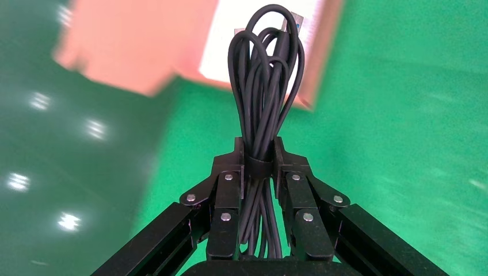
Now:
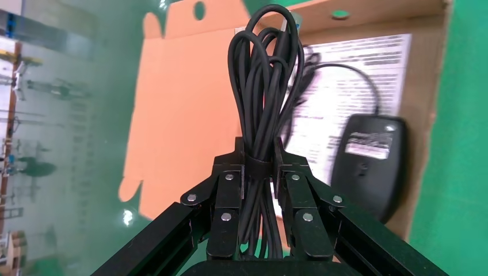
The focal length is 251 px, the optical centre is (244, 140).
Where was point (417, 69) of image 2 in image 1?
out of view
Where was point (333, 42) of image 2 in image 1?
out of view
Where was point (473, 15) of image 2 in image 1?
out of view
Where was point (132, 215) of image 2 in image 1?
[48, 96]
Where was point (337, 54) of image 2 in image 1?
out of view
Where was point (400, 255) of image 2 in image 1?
on the gripper
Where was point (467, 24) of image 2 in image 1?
out of view
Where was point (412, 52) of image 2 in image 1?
out of view
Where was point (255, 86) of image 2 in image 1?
moved
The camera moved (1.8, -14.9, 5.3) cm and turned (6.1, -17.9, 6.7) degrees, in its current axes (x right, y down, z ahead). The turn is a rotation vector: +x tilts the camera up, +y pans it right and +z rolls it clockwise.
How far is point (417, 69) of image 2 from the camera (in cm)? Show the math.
In image 1: out of view, so can't triangulate
Estimated depth ≈ 20.5 cm
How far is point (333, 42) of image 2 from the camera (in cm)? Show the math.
In image 1: out of view, so can't triangulate
Estimated depth ≈ 25.1 cm
